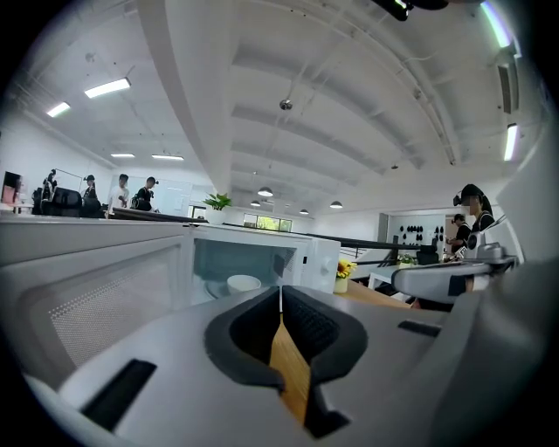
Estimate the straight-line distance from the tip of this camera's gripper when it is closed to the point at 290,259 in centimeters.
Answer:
31.4

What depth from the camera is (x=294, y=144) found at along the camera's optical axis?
367.2 centimetres

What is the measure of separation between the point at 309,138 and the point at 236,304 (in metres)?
4.020

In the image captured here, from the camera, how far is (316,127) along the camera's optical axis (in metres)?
2.886

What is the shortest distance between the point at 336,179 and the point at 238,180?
166.63 inches

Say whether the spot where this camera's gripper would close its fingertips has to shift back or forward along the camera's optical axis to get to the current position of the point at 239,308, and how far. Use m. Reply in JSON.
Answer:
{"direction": "back", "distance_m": 0.045}

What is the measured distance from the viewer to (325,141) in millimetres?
3303

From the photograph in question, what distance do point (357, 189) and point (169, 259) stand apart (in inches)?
262.14

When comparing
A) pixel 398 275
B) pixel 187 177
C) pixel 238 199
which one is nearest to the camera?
pixel 398 275

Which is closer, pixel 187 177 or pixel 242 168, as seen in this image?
pixel 187 177

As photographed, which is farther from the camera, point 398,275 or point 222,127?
point 222,127

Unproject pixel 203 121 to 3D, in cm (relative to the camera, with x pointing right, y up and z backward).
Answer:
(-112.7, 150.0, -147.1)

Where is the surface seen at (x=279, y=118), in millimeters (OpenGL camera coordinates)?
(-11, 2642, -2760)

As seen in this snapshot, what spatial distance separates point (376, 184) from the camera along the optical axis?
4.801 metres

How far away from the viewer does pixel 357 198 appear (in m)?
5.431

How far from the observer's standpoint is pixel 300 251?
0.388 metres

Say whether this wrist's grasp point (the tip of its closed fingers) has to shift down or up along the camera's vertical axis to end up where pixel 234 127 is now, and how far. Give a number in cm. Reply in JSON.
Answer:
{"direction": "up", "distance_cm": 273.7}

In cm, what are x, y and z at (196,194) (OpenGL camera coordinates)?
(-303.9, 109.7, -428.2)

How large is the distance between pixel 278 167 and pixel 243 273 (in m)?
4.809

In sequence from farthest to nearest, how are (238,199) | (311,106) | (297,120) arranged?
(238,199) → (297,120) → (311,106)

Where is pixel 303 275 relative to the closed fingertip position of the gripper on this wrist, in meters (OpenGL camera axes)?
(0.064, -0.106, -0.282)

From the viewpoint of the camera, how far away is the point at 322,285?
0.377 m

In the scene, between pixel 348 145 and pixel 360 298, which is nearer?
pixel 360 298

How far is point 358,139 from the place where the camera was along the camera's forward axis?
2.953 meters

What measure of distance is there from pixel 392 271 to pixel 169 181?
19.935 ft

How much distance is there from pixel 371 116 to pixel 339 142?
128.0 centimetres

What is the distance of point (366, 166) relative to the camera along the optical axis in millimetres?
3873
